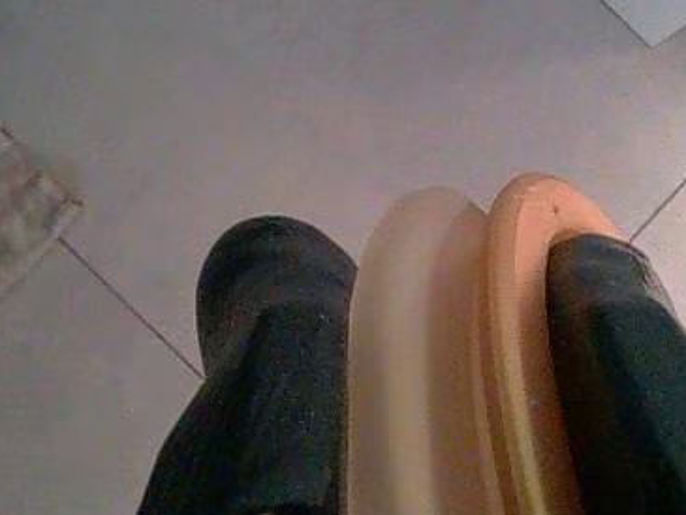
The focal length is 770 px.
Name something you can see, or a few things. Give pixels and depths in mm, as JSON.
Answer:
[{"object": "orange lid", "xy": [512, 397], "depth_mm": 67}]

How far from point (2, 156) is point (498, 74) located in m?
0.44

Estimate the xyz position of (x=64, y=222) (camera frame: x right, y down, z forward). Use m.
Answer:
(-0.239, -0.030, 0.671)

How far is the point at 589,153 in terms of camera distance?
65.8cm

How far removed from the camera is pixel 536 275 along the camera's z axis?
82mm

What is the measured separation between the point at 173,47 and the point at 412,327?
64.2cm

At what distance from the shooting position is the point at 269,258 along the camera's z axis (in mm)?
98

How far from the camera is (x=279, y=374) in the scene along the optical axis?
0.209ft

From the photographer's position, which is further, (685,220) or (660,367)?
(685,220)

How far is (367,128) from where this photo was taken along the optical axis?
0.67m

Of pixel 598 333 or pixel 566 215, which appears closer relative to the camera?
pixel 598 333

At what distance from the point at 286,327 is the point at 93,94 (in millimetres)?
655

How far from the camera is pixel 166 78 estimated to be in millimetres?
670

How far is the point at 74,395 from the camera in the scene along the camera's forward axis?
26.54 inches

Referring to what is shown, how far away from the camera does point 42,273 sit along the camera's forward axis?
67.3cm

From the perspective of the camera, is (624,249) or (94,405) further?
(94,405)

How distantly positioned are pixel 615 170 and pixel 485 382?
63.7 centimetres

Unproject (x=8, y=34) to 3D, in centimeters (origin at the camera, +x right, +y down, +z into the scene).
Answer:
(-29.1, -19.5, 67.3)
